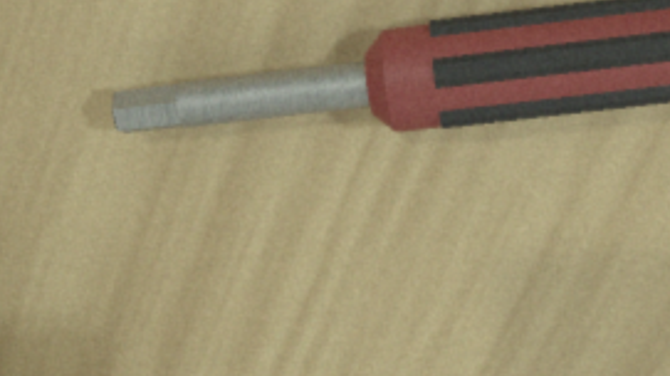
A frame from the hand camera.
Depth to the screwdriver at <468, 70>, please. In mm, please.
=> Looks like 172 mm.
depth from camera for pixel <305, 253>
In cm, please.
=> Estimated at 20.5 cm.
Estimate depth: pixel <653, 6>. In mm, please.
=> Around 171 mm.
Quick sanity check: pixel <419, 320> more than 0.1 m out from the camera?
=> Yes
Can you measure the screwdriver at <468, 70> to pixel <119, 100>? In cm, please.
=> Just about 5.2 cm.
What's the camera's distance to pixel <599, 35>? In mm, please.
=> That's 171 mm.
